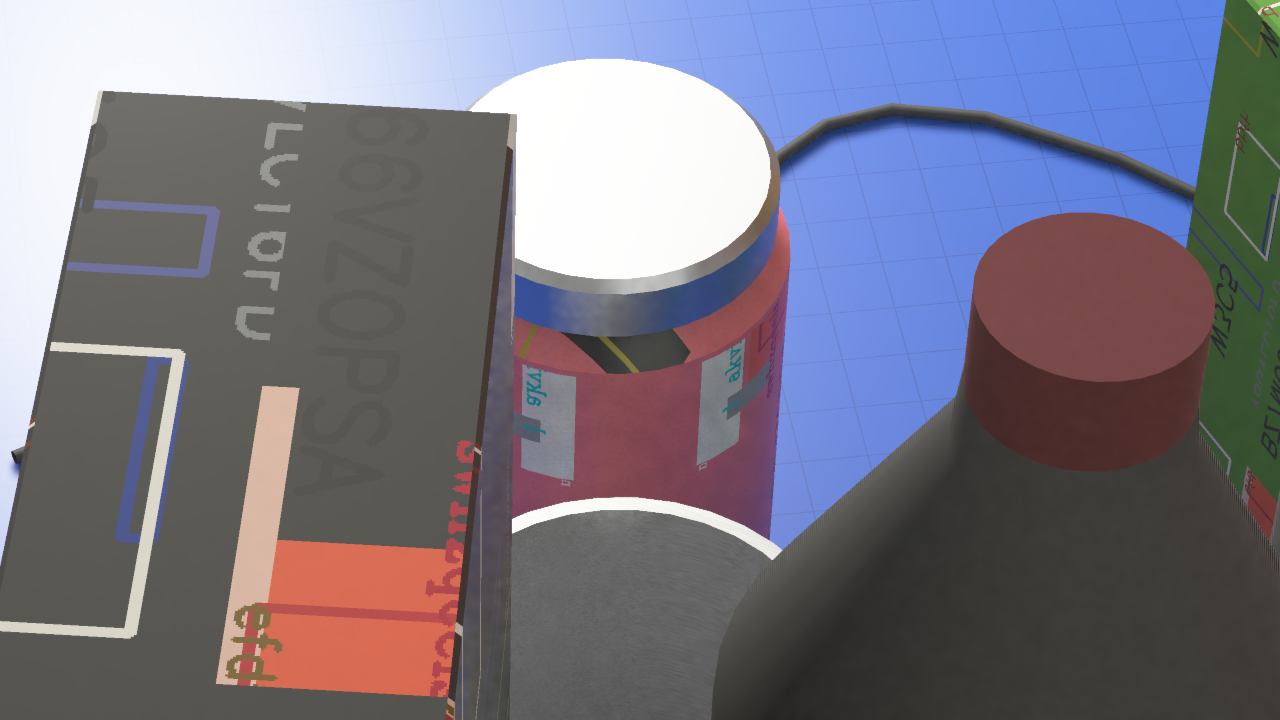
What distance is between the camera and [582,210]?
2.711 feet

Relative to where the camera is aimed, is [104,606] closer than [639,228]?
Yes

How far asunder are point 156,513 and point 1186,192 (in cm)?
52.2

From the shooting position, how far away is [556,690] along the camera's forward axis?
0.818 m

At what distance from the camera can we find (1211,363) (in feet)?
2.905

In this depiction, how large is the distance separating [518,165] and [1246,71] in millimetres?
139

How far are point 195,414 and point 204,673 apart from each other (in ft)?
0.137

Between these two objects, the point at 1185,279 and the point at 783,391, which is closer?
the point at 1185,279

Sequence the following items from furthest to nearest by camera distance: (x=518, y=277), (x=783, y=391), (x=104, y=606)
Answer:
(x=783, y=391)
(x=518, y=277)
(x=104, y=606)

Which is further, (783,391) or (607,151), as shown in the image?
(783,391)

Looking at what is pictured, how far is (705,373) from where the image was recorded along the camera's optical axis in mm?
832

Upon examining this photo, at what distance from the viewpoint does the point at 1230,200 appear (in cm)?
85.7

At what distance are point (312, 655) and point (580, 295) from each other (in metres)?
0.305

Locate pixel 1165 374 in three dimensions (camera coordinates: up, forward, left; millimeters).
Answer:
(-2, 539, -64)

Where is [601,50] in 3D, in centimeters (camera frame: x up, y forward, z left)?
(7.3, 104.7, 0.9)

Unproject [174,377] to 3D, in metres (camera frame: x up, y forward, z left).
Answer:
(-0.002, 0.545, 0.057)

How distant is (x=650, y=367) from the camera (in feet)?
2.708

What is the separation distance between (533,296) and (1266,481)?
16.1cm

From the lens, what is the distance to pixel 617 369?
825 millimetres

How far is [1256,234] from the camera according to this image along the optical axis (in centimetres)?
85.2

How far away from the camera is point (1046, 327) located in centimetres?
54.3

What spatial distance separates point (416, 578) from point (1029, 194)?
1.676 feet

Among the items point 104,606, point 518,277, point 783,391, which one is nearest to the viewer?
point 104,606
